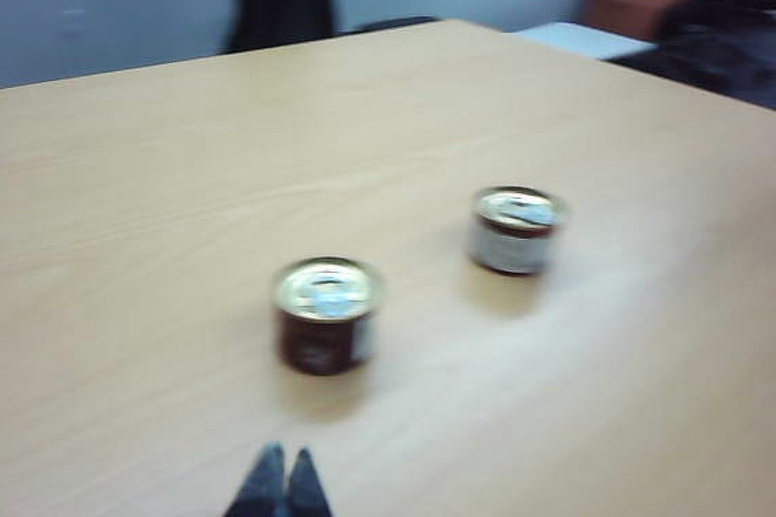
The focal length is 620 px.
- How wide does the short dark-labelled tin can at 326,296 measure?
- That'd be about 4.7 cm.
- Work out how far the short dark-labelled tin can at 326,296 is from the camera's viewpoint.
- It's 31.4 cm away.
